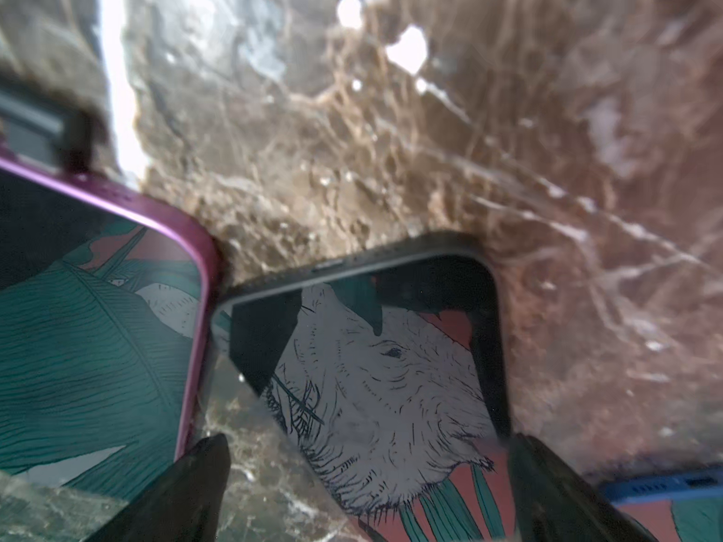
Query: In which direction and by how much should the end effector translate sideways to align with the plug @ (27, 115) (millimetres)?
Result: Should be 61mm to the left.
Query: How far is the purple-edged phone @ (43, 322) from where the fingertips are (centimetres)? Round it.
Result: Around 10cm to the purple-edged phone @ (43, 322).
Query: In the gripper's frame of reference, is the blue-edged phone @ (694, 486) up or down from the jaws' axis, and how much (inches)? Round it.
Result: Go 1in down.
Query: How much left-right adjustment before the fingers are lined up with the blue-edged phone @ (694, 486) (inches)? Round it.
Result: It comes to 5in to the right.
